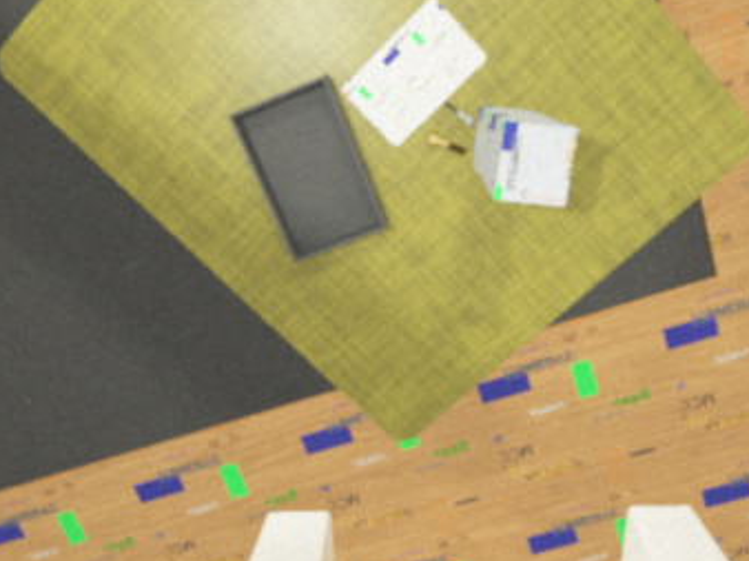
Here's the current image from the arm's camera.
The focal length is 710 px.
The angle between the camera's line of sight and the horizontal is 73°.
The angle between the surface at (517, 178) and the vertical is 90°.
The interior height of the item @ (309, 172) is 0.021 m.
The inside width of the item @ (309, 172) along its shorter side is 0.065 m.
